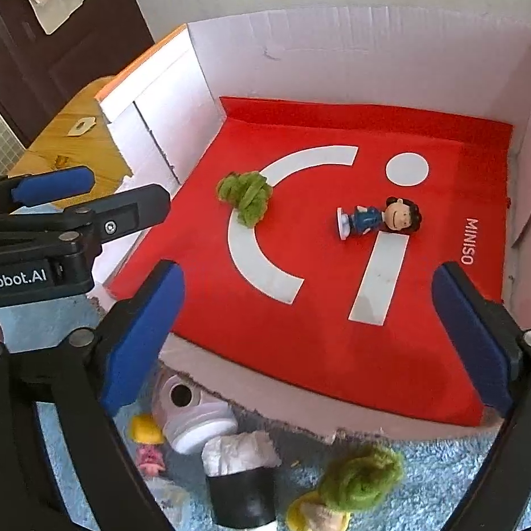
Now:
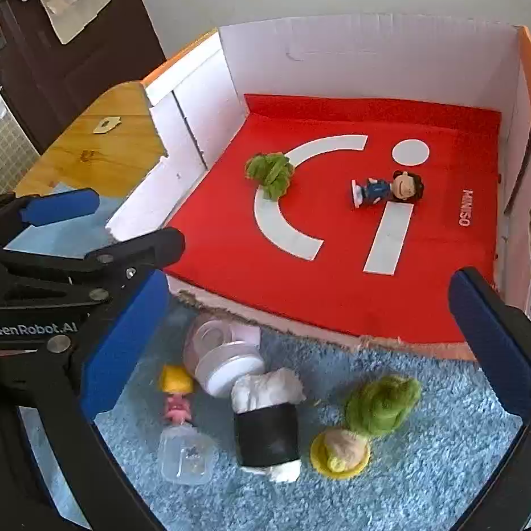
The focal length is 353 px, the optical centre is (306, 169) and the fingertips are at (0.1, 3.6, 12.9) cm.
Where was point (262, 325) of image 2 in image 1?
[228, 400]
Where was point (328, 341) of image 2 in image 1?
[300, 426]
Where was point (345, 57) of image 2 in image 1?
[331, 57]
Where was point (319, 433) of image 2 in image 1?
[295, 501]
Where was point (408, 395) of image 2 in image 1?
[390, 480]
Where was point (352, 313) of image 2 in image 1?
[336, 373]
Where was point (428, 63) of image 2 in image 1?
[430, 64]
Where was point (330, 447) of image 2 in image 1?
[305, 520]
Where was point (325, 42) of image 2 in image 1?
[307, 39]
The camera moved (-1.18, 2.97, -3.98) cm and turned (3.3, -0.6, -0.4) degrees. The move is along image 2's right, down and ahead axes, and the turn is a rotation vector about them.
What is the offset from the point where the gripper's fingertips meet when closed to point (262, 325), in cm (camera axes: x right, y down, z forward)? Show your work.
Same point in image 1: (228, 400)
Lens distortion: too large to triangulate
Depth by eye ≈ 15.8 cm
Right of the camera ≈ -2.1 cm
Down from the camera ≈ 7.5 cm
From the fingertips = (right, down, depth) - fingertips = (-2.1, 7.5, 15.8) - (0.1, 3.6, 12.9) = (-2.2, 3.9, 2.9) cm
Between the fingers? no
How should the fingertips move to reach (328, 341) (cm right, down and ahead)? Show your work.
Same point in image 1: (300, 426)
Lens distortion: too large to triangulate
Depth by eye ≈ 14.3 cm
Right of the camera ≈ 1.0 cm
Down from the camera ≈ 7.6 cm
From the fingertips = (right, down, depth) - fingertips = (1.0, 7.6, 14.3) - (0.1, 3.6, 12.9) = (0.9, 4.0, 1.4) cm
Between the fingers? no
